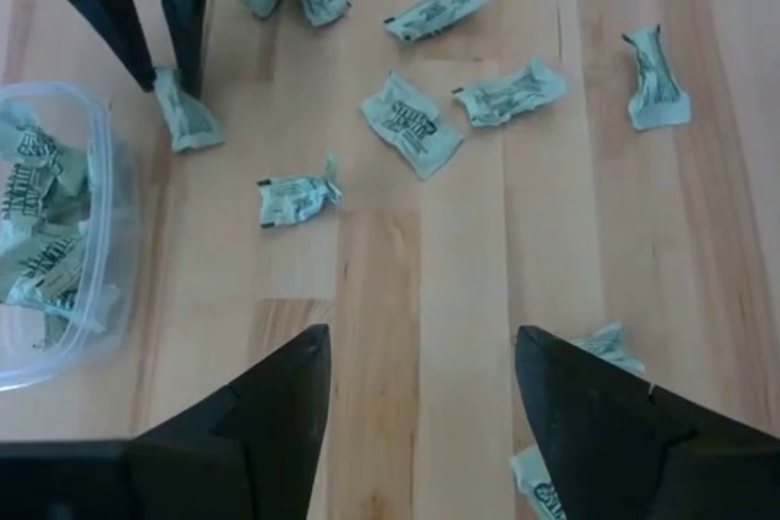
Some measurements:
the green packet @ [402, 114] broader than 7.7 cm
Answer: nope
Give the true size of the green packet @ [402, 114] along its longest axis. Reply in plain English.
Answer: About 5.4 cm.
How far away does the green packet @ [402, 114] sit from the point where this was shot? Reply in plain English.
Answer: Looks like 25.5 cm.
